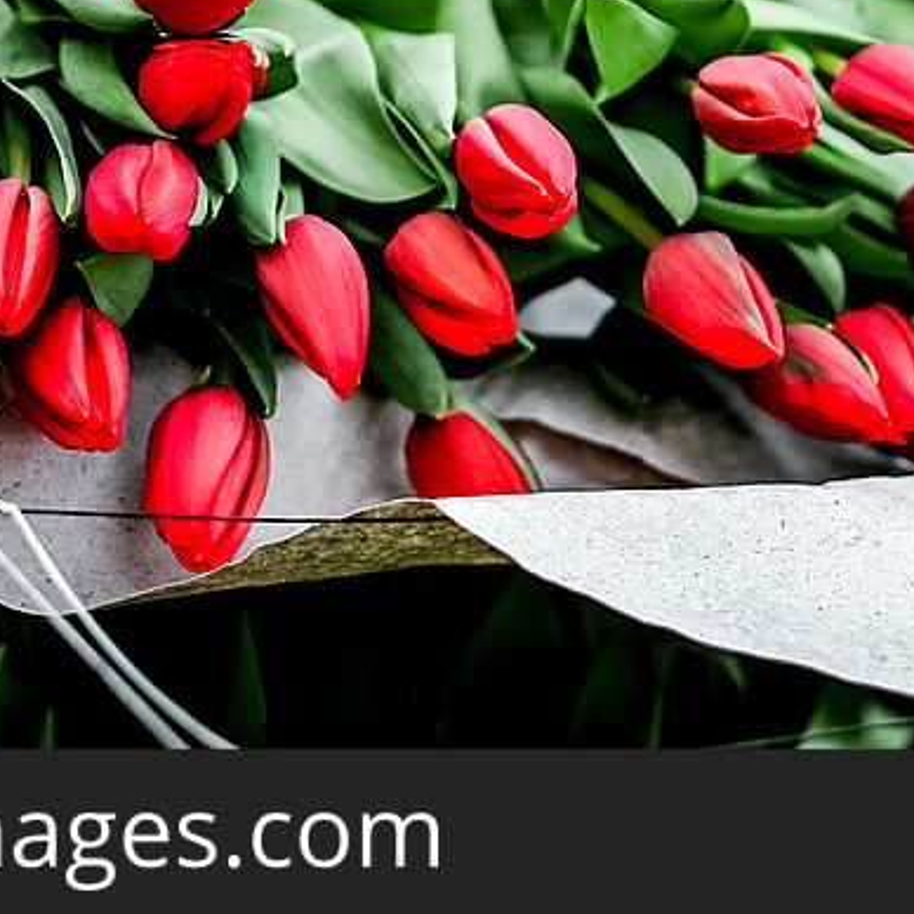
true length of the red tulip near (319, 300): 0.046 metres
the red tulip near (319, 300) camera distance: 0.687 metres
